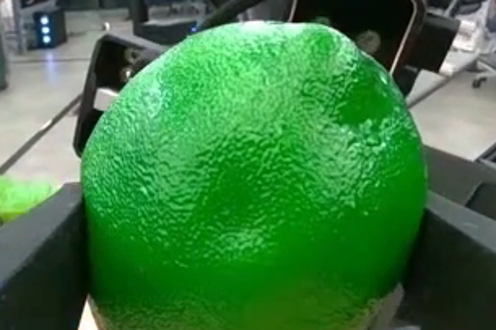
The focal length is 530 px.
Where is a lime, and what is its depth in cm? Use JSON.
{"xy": [254, 150], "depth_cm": 8.2}
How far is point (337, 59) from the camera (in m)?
0.088
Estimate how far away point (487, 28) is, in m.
4.205
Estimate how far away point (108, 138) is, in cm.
9.4
